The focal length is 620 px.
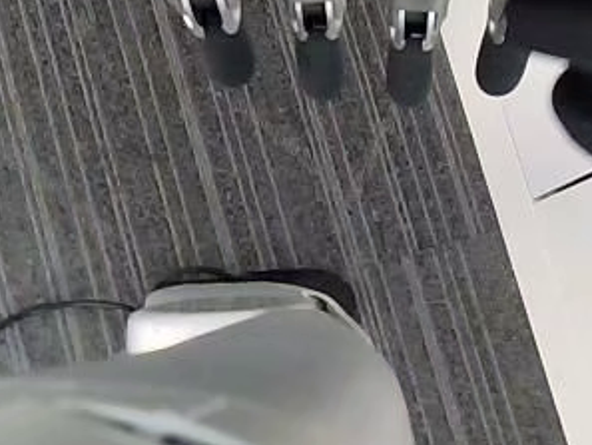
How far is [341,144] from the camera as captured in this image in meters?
0.622

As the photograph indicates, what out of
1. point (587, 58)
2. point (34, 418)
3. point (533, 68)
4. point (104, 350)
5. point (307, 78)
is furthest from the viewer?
point (104, 350)

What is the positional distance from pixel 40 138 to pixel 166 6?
171 mm

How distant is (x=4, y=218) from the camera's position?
631mm

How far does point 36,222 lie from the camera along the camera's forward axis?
0.629 meters

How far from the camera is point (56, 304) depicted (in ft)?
2.028

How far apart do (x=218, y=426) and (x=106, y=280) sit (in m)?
0.508

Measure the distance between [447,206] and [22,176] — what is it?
396mm

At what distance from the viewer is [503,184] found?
0.563 m

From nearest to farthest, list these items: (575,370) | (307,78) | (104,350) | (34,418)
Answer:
(34,418) → (307,78) → (575,370) → (104,350)

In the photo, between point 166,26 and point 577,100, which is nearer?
point 577,100

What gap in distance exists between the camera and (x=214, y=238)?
0.616 meters

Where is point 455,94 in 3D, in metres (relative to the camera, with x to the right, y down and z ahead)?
(0.164, -0.132, 0.625)

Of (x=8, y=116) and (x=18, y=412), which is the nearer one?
(x=18, y=412)

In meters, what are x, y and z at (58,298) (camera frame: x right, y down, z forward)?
(-0.206, 0.068, 0.619)

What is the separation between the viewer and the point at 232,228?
61.7cm

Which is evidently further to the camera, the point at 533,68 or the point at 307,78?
the point at 533,68

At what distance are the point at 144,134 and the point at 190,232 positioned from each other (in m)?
0.103

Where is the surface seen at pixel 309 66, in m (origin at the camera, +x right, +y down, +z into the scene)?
(0.005, -0.049, 0.201)

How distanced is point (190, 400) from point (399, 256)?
479mm

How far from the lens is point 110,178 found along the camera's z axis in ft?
2.065

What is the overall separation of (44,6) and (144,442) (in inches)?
24.33

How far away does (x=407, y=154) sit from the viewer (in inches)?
24.32
